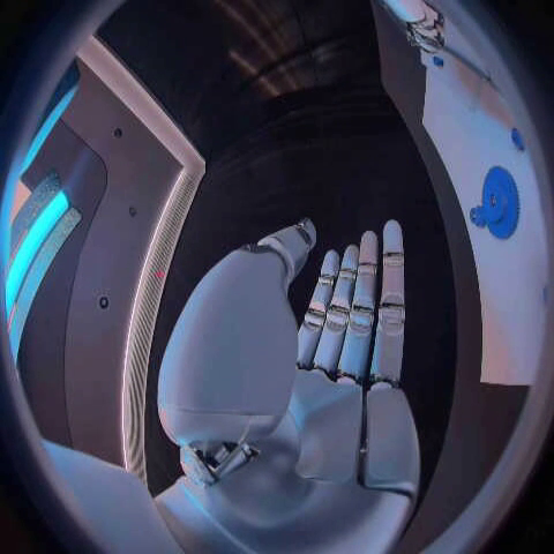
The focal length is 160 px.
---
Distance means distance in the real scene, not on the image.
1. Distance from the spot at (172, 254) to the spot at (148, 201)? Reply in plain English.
Roughly 42.7 cm in a straight line.
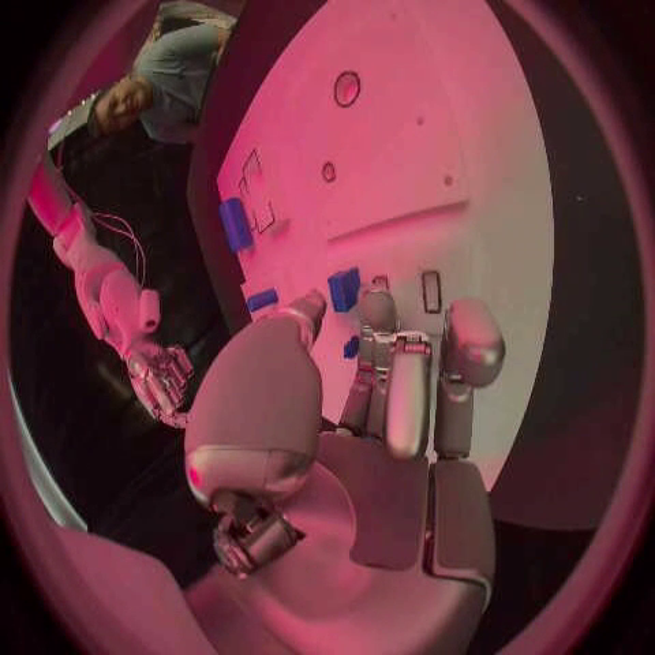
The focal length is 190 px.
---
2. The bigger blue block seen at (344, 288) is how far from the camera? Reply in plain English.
12.8 cm from the camera.
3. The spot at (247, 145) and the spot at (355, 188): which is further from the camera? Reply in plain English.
The spot at (247, 145), I'd say.
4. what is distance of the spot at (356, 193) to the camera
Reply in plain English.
About 11.3 cm from the camera.
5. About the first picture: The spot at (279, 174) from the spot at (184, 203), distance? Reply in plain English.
Somewhere around 94.2 cm.
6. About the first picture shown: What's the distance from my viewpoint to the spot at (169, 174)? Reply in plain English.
That's 107.8 cm.
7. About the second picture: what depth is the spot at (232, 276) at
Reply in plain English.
Looks like 32.9 cm.
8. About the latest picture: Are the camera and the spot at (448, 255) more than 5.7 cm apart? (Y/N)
Y
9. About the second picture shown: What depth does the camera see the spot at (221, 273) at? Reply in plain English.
36.7 cm from the camera.
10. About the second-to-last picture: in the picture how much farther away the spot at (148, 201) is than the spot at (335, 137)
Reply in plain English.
Just about 25.6 cm.
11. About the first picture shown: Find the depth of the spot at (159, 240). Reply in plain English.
Its depth is about 105.2 cm.
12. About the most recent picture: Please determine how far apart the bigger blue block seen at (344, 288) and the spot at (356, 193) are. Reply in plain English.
Looks like 5.4 cm.
